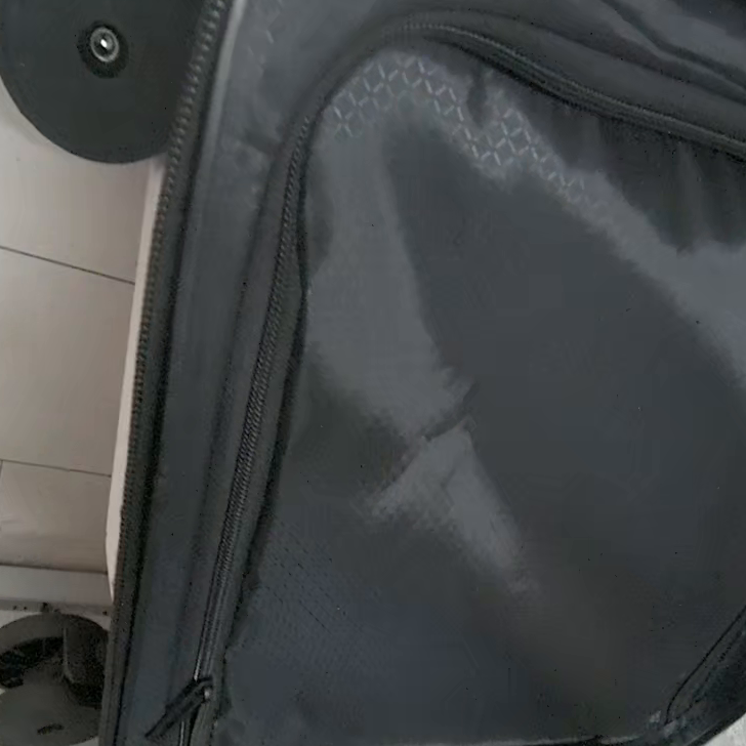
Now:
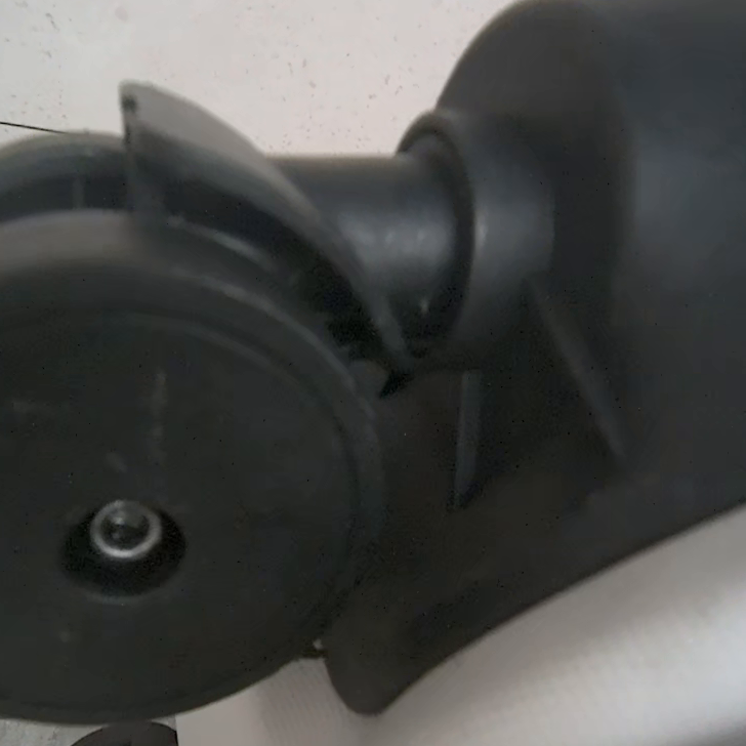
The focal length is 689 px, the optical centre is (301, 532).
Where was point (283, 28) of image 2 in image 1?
out of view
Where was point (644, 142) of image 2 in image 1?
moved
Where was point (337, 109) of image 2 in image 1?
out of view
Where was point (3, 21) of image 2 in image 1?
out of view
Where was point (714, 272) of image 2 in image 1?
out of view
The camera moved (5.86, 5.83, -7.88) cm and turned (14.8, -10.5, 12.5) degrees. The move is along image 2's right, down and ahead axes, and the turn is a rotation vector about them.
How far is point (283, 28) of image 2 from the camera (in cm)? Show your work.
Match in image 1: out of view, so can't triangulate
Estimated depth ~ 30.9 cm
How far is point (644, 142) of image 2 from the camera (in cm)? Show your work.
Match in image 1: it moved, so can't triangulate
Estimated depth ~ 5.2 cm
